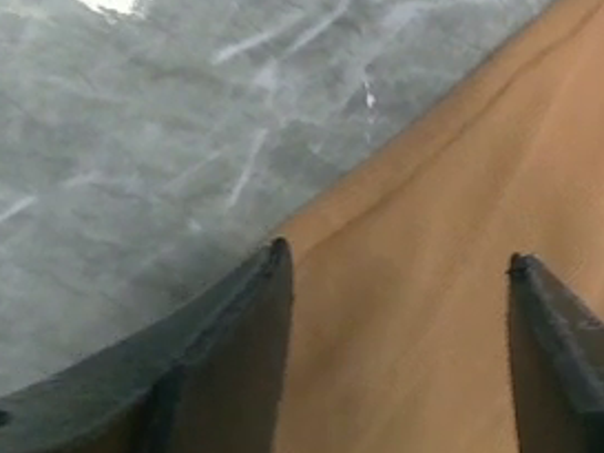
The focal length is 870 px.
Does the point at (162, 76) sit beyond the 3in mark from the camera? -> Yes
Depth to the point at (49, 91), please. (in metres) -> 0.192m
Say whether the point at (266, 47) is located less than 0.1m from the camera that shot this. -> No
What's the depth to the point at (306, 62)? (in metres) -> 0.208m
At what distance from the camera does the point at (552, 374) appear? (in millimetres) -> 93mm
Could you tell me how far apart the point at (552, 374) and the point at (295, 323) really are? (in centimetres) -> 12.7cm
